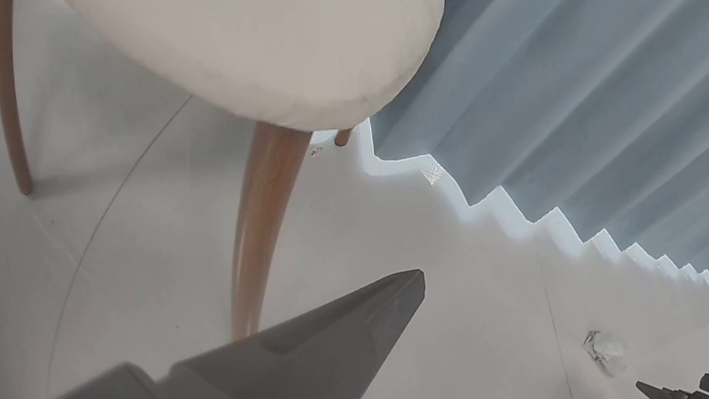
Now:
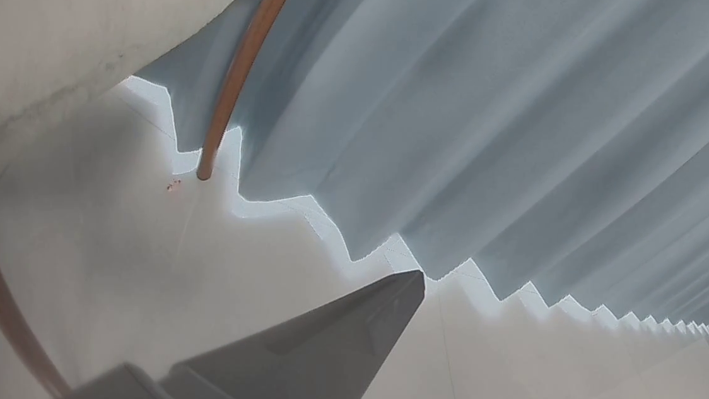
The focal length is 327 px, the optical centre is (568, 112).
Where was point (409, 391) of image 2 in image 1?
[517, 312]
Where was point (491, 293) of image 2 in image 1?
[575, 236]
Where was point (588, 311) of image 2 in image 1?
[653, 259]
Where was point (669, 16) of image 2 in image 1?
out of view
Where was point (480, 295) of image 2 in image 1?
[565, 238]
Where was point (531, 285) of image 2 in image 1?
[605, 231]
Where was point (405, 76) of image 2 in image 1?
[517, 51]
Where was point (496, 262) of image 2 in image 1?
[581, 208]
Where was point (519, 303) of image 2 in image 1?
[595, 248]
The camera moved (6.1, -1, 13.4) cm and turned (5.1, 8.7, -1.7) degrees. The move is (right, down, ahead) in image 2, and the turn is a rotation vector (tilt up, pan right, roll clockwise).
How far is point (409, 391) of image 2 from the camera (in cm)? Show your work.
In image 1: (517, 312)
Lens distortion: too large to triangulate
Depth by eye ~ 40.9 cm
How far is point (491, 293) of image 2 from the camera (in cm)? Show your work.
In image 1: (575, 236)
Lens distortion: too large to triangulate
Depth by eye ~ 76.7 cm
